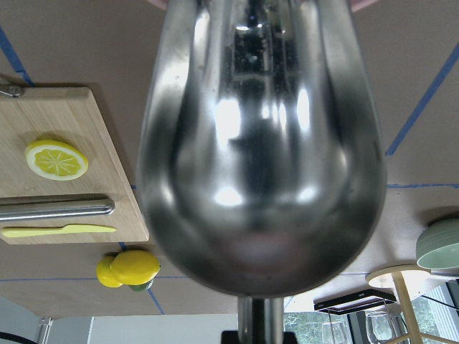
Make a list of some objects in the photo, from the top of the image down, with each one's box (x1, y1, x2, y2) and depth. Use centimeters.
1. wooden cutting board: [0, 87, 148, 244], 32.8 cm
2. lemon slice: [25, 140, 88, 181], 35.8 cm
3. metal rod: [0, 194, 115, 221], 44.3 cm
4. light green bowl: [416, 219, 459, 269], 54.2 cm
5. yellow knife: [2, 224, 116, 238], 51.7 cm
6. yellow lemon: [110, 250, 161, 285], 62.0 cm
7. yellow lemon: [96, 256, 123, 287], 65.2 cm
8. metal rod: [392, 272, 422, 344], 75.2 cm
9. green lime: [129, 280, 153, 292], 68.0 cm
10. metal rod: [238, 296, 283, 344], 10.3 cm
11. metal rod: [37, 317, 53, 344], 112.1 cm

